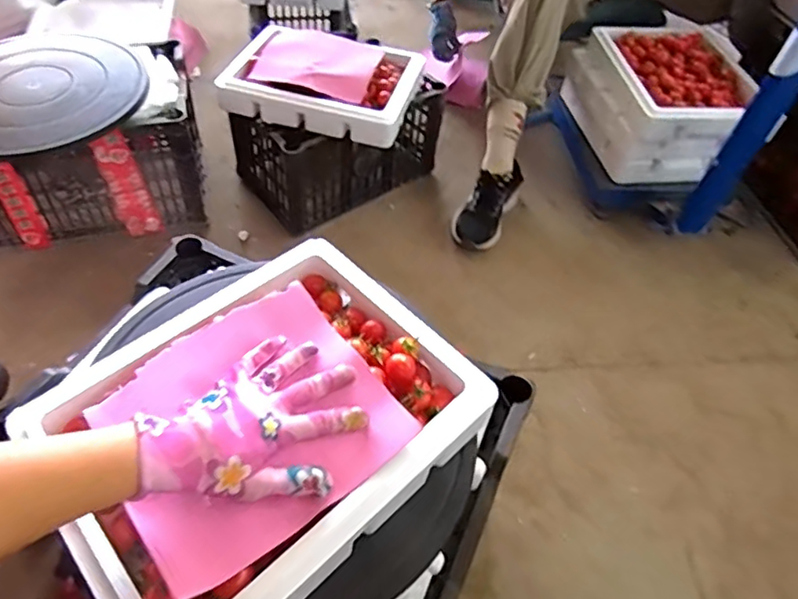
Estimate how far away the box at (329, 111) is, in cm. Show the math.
Edge pixels: (229, 62), (411, 102)
Actual size ≈ 37.0 cm
Size in the image = √((411 − 229)² + (102 − 62)²) = 186 px
Focal length ≈ 570 px
Depth = focal length × actual size ÷ size in the image = 570 × 37.0 ÷ 186 = 113.4 cm
